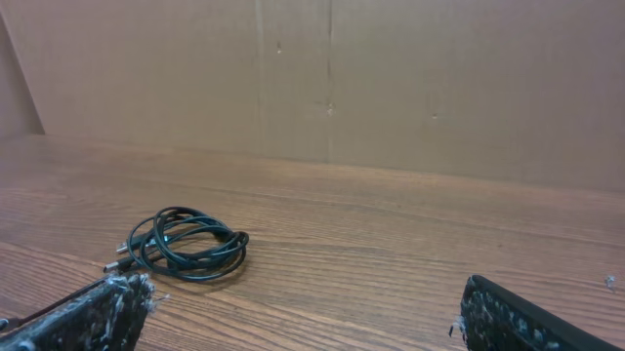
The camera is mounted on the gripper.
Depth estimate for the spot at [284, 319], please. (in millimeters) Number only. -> 306
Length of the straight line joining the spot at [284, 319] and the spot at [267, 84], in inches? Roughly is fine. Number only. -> 18
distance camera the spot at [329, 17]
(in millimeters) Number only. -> 547
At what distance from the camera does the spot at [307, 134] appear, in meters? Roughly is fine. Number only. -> 0.64
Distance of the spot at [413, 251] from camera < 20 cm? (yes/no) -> No.
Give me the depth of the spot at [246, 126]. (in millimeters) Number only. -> 678
